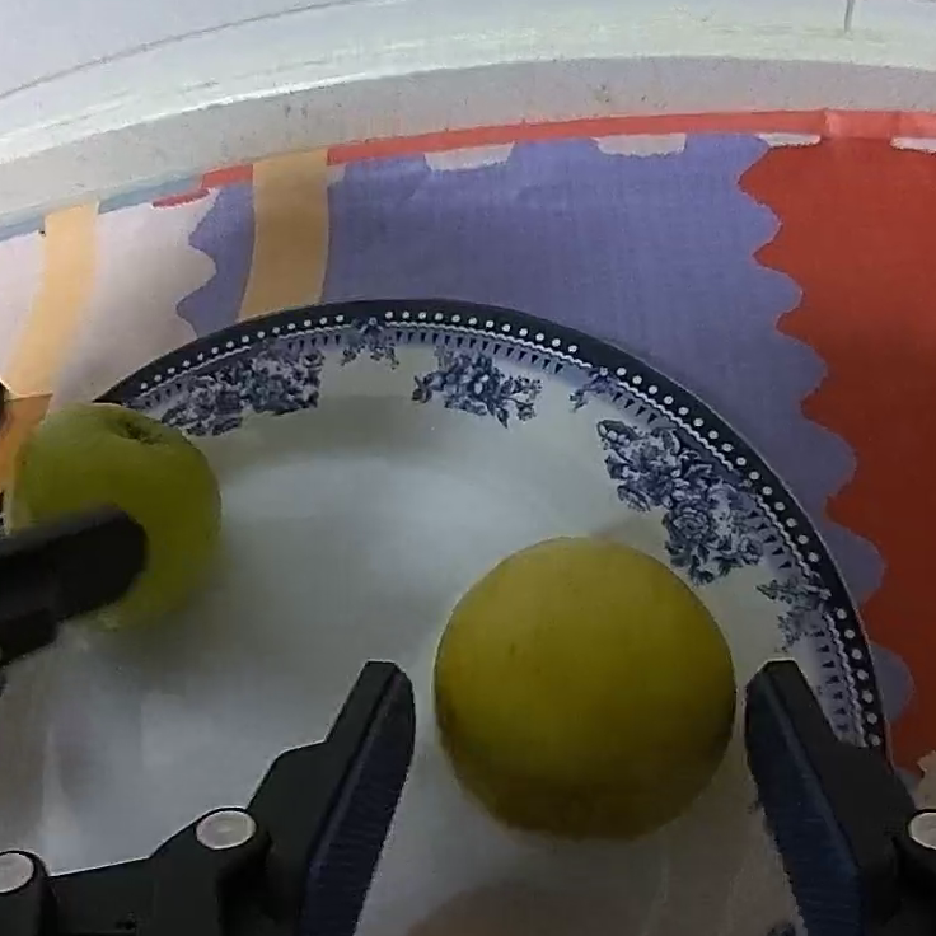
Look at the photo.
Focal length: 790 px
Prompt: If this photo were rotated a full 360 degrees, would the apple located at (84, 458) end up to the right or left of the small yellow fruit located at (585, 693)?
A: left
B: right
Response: A

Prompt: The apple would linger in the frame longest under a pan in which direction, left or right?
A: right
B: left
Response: B

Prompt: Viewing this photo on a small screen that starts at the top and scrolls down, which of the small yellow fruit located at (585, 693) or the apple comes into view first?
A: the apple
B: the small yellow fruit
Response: A

